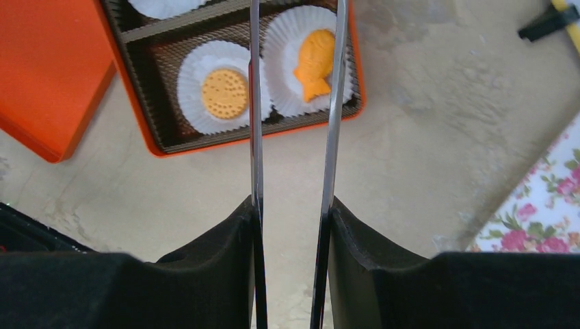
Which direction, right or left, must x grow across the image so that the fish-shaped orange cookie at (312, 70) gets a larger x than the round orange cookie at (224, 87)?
Right
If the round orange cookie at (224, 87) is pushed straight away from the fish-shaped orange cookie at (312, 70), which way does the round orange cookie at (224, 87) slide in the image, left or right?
Left
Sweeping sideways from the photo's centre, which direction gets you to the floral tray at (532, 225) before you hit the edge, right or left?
Right
